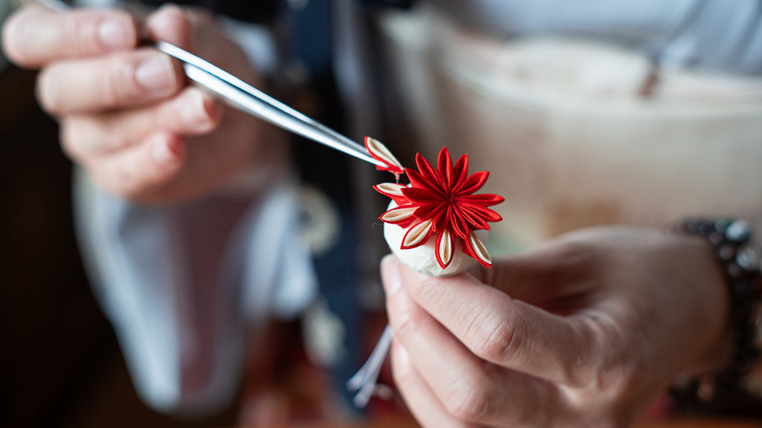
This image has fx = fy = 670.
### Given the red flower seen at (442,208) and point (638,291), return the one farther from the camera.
point (638,291)

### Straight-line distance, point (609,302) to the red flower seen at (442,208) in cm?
9.2

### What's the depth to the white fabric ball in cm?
20.5

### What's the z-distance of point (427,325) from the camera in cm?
23.4

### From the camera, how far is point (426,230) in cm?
20.0

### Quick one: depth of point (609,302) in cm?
25.3

